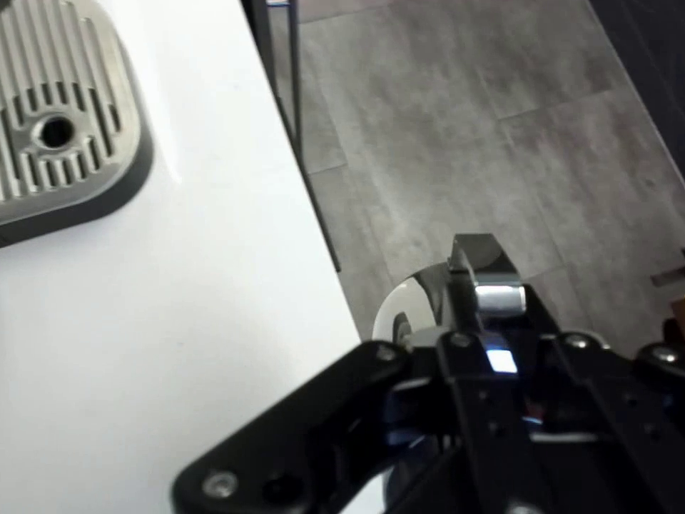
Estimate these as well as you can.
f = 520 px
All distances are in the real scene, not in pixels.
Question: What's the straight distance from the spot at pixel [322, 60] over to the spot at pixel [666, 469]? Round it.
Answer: 156 cm

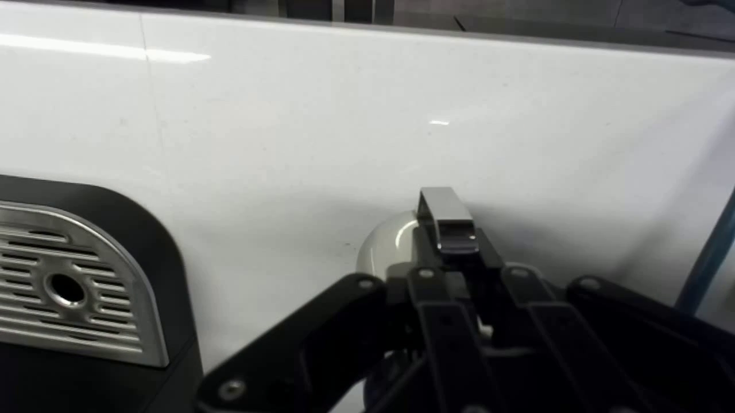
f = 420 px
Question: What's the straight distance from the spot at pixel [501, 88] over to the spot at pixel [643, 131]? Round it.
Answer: 8 cm

